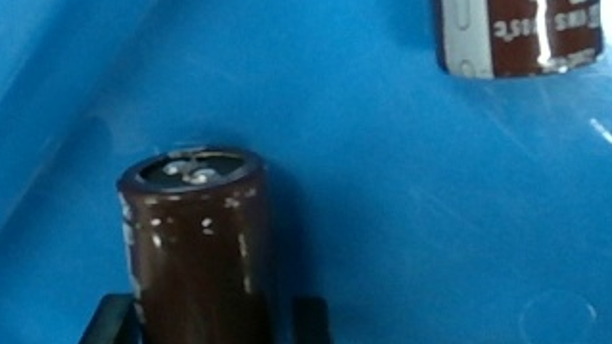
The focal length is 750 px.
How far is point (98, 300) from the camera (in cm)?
17.1
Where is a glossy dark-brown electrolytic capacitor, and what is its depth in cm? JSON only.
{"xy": [198, 239], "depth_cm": 13.5}
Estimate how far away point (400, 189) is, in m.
0.16
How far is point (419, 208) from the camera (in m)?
0.16
